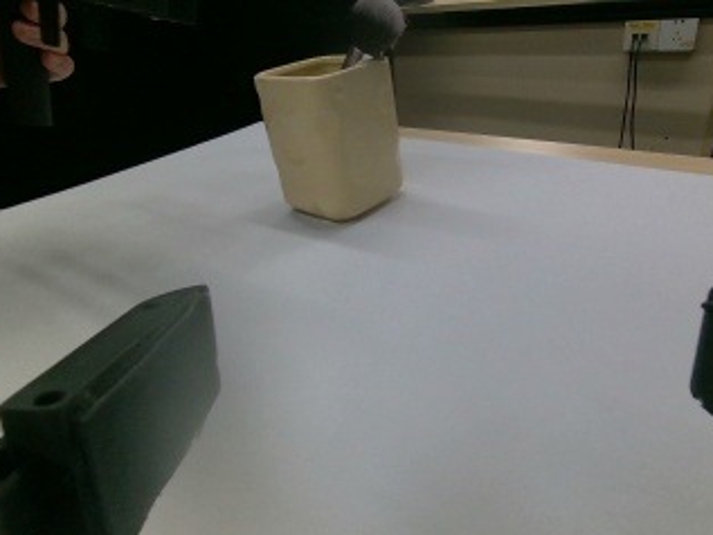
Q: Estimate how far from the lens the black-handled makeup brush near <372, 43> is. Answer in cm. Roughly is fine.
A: Roughly 34 cm
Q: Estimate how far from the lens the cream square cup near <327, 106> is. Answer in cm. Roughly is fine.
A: Roughly 33 cm
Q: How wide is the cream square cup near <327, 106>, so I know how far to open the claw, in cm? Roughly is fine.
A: Roughly 10 cm
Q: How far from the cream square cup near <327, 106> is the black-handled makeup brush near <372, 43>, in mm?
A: Roughly 60 mm
